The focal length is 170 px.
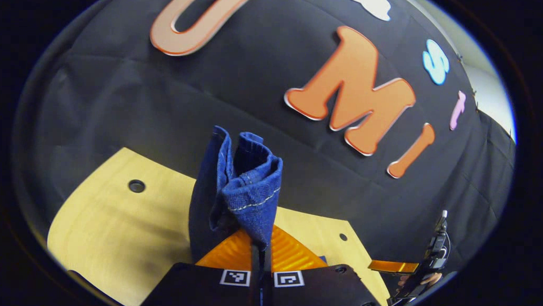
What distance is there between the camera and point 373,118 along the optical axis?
42.1cm

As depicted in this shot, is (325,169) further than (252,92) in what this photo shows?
Yes

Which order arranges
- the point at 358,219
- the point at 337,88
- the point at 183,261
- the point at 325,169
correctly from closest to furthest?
the point at 183,261, the point at 337,88, the point at 325,169, the point at 358,219

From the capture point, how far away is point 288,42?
29.5 cm

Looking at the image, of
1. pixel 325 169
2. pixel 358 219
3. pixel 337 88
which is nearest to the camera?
pixel 337 88

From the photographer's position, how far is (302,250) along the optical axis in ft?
0.291

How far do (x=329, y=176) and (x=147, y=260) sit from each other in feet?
1.913

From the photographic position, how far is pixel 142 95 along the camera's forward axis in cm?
32.1

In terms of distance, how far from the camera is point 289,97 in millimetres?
376

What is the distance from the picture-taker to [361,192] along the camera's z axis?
62.2 cm

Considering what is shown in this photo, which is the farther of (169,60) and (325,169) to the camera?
(325,169)

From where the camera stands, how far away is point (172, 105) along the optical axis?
0.353m

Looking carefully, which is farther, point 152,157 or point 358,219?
point 358,219

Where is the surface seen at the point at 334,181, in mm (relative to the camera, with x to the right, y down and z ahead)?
(224, 116, 561)

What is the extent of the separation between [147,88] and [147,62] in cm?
7.8

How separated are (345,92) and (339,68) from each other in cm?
7.3

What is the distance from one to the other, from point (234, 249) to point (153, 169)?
1.585ft

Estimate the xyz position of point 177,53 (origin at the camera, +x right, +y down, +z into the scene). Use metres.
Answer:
(-0.212, -0.261, 0.278)

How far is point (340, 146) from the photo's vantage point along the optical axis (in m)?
0.470

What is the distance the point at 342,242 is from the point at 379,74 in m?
0.768

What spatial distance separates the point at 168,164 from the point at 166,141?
9.3 cm

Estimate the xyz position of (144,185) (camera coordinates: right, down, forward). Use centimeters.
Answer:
(-35.4, 10.6, 36.8)

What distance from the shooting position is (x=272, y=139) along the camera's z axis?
441 mm
